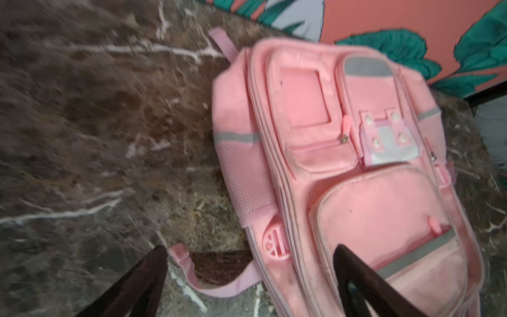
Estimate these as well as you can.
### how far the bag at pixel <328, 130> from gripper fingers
19.3 cm.

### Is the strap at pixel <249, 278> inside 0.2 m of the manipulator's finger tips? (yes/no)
Yes.

